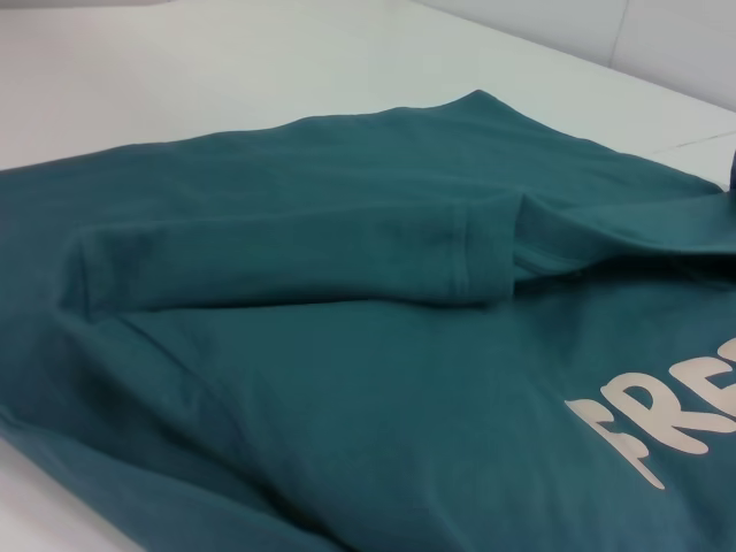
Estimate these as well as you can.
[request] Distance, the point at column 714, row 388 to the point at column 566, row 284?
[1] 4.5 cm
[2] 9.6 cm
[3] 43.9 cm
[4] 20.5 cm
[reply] [2]
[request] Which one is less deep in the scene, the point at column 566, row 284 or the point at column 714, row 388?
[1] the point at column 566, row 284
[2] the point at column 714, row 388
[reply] [2]
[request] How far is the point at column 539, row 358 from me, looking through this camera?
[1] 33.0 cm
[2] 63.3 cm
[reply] [1]
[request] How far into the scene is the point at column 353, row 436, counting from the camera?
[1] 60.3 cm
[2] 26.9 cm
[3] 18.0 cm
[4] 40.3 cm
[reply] [2]
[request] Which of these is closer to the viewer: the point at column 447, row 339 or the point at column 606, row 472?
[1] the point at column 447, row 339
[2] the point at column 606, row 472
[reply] [2]
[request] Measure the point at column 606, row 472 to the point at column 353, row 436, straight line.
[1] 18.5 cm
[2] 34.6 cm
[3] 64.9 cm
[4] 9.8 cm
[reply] [4]
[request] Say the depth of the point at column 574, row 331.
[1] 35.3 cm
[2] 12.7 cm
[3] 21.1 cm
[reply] [1]
